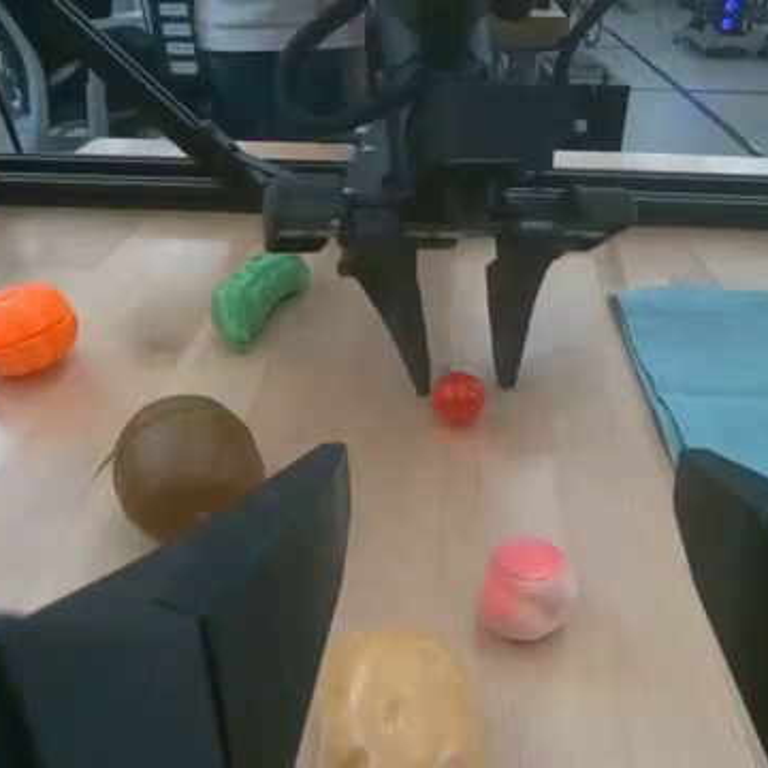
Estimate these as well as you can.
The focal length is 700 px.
| the tan potato at pixel (395, 690) left-right relation to gripper | left |
| the tan potato at pixel (395, 690) vertical alignment error from the tool axis, hand camera | down 8.3 cm |
| remaining stroke from the jaw tips to the tan potato at pixel (395, 690) | 4.4 cm |
| the tomato at pixel (457, 393) offset from gripper (L/R) | left 0.6 cm |
| TCP to the tomato at pixel (457, 393) along tool axis | 19.7 cm |
